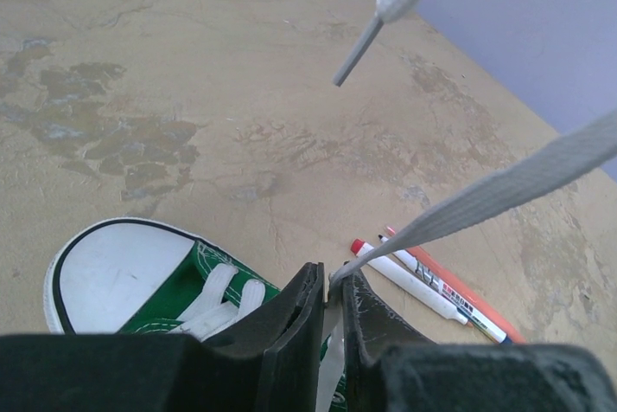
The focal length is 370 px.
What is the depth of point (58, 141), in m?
0.252
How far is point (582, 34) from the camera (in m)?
0.516
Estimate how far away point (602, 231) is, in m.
0.447
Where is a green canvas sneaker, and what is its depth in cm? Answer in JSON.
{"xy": [141, 280], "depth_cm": 18.2}
